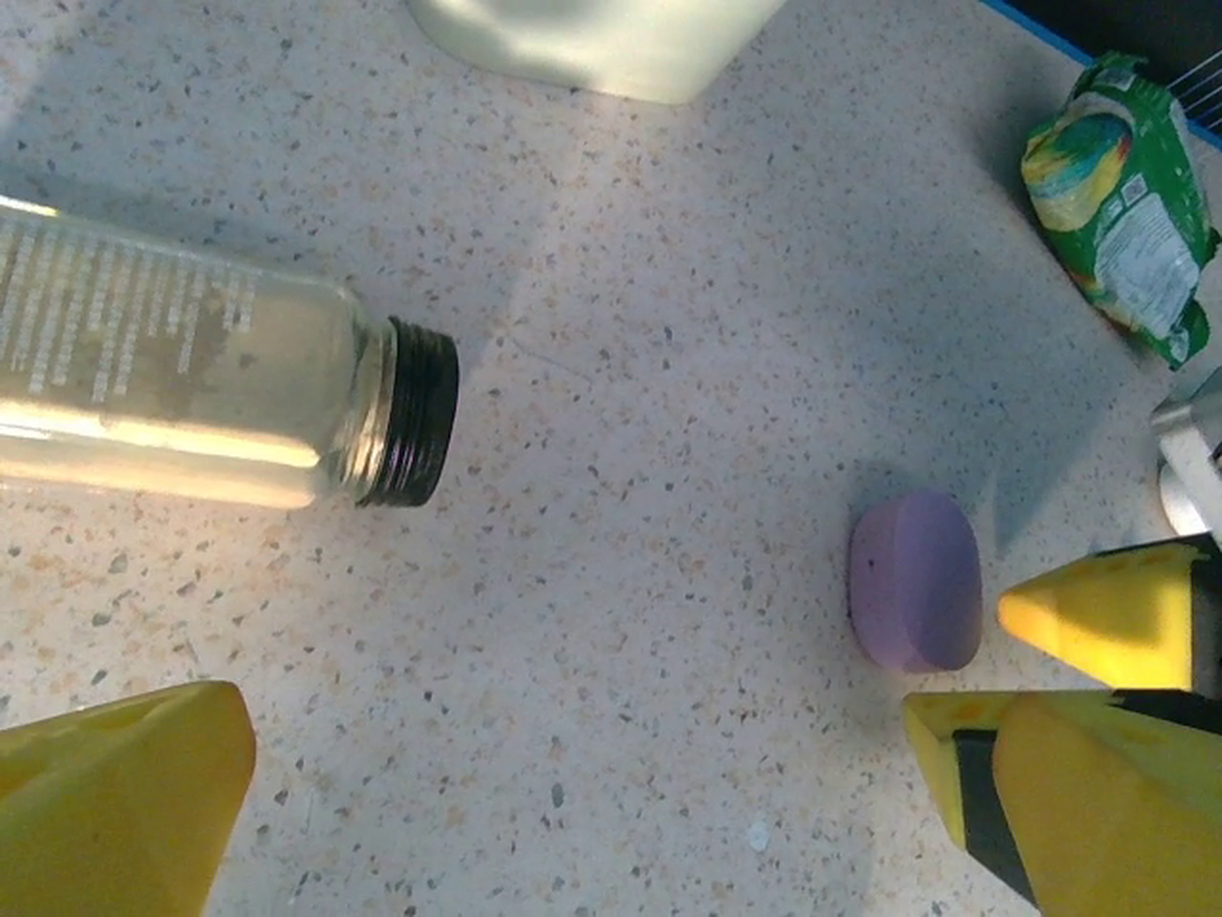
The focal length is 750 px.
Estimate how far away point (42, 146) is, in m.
0.17
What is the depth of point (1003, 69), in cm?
41.7
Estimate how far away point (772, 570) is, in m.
0.24
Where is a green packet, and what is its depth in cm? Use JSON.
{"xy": [1114, 186], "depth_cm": 37.3}
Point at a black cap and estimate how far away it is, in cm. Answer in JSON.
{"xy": [426, 363], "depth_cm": 15.6}
